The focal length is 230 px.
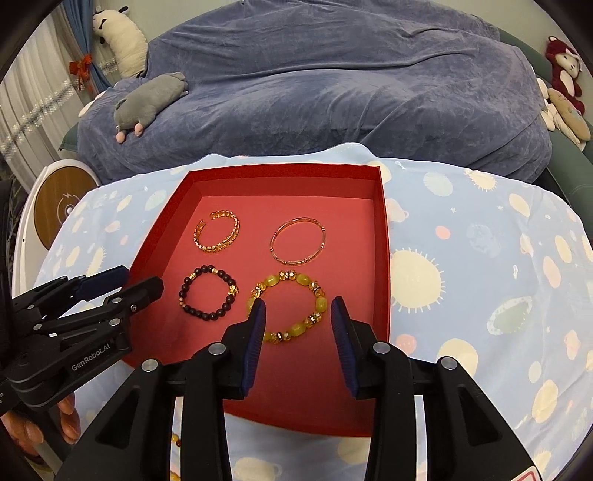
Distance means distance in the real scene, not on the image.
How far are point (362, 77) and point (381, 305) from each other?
0.872 m

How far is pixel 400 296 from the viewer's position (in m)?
0.191

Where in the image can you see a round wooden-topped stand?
(59,207)

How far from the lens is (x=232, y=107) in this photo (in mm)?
663

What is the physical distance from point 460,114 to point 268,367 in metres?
0.857

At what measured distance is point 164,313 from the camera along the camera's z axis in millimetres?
211

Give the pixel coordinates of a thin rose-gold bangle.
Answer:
(298, 240)

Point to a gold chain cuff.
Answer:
(217,236)

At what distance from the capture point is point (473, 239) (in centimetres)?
21.1

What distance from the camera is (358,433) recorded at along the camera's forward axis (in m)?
0.099

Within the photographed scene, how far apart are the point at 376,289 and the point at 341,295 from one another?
3.2cm

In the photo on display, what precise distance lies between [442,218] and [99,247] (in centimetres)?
52.6

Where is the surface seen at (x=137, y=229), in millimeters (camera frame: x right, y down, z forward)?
(-252, -30, 298)

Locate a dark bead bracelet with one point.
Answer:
(208, 292)

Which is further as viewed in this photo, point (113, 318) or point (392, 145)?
point (392, 145)

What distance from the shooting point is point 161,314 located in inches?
8.33

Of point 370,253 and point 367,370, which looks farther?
point 370,253

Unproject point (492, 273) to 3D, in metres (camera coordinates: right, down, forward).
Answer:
(0.213, 0.027, 0.184)

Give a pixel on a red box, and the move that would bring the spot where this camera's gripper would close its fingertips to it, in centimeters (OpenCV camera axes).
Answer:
(281, 172), offset (-2.0, -12.4, 12.4)

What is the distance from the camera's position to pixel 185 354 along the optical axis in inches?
7.25

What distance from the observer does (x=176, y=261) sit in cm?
24.8

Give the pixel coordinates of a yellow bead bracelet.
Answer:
[288,307]

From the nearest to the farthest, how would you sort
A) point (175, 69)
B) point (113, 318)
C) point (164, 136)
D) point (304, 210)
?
point (113, 318), point (304, 210), point (164, 136), point (175, 69)
